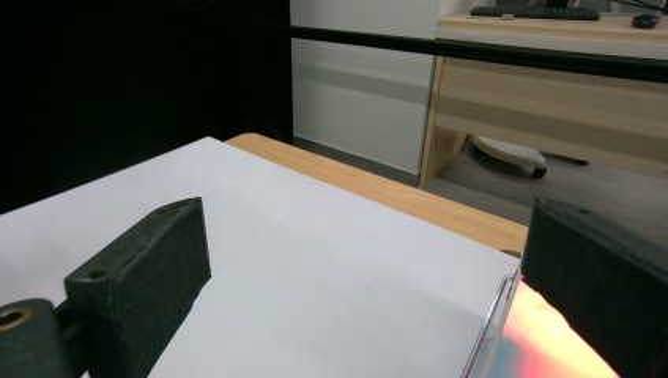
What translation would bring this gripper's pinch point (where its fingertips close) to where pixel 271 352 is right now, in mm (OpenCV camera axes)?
(-59, 128, 167)

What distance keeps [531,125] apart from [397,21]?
2.089ft

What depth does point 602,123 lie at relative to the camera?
43.81 inches

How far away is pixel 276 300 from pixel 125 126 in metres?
1.153

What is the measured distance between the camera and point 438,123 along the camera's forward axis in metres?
1.462

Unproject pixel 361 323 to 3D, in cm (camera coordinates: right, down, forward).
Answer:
(2.5, 12.0, 30.2)

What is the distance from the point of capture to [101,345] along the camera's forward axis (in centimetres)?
6.0

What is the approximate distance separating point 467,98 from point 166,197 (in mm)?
1203

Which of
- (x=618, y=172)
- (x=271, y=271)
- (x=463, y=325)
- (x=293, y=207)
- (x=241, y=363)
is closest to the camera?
(x=241, y=363)

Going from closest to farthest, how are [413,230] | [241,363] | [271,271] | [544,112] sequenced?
[241,363] → [271,271] → [413,230] → [544,112]

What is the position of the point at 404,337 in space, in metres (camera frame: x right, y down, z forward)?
(0.060, 0.127, 0.290)

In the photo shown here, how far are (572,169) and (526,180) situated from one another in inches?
12.59

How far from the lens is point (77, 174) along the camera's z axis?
1117 mm

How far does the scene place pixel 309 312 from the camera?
31.3cm

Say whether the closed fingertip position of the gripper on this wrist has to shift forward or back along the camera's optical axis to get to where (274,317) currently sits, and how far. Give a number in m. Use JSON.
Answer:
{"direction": "forward", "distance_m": 0.197}

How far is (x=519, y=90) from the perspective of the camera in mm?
1212

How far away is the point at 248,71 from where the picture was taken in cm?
150.3

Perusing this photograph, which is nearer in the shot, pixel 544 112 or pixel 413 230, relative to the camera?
pixel 413 230

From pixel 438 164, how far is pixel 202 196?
1.455 metres

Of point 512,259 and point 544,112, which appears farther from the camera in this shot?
point 544,112

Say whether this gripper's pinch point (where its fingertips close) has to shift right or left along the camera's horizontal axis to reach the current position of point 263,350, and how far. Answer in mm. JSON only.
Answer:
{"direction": "left", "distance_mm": 66}

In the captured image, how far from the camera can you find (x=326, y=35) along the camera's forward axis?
1.223m

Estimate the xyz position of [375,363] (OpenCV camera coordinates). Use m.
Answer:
(0.034, 0.139, 0.271)

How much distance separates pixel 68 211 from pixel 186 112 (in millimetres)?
1014

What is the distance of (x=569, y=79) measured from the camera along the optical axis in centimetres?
110.9

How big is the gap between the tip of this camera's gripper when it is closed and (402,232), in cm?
31.1

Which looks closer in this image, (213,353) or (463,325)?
(213,353)
